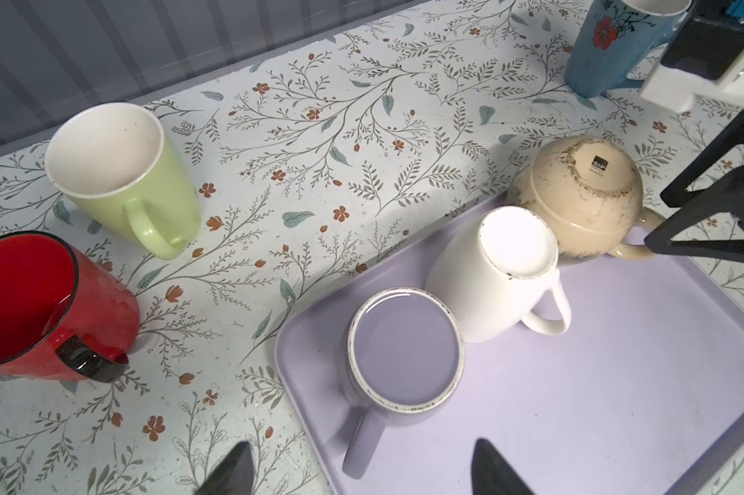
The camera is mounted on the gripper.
(1) If a printed copy of the photo were rotated by 180 degrees twice, where would the beige mug at (580, 184) be, left or right?
Solution: right
(2) Which way, left or right, should you tell someone standing in front of the camera and facing it to turn so the pale green ceramic mug at (114, 165) is straight ahead?
Solution: right
(3) Quick one: tapping the white mug at (495, 271) to move it nearer the pale green ceramic mug at (114, 165). left or right side, as seen in the image?
Solution: right
(4) Of right or left, which half of the picture lacks the part of the lilac plastic tray at (617, 409)?
Solution: left
